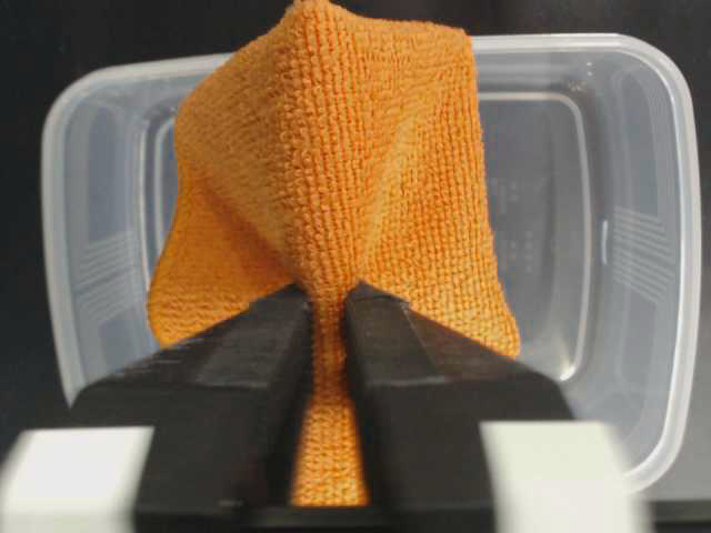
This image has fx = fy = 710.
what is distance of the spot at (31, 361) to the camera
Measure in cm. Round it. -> 30 cm
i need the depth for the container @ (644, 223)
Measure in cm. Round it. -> 26 cm
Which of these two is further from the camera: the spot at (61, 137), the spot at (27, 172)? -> The spot at (27, 172)
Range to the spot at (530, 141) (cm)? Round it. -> 28 cm
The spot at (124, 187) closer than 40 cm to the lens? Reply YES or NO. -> YES
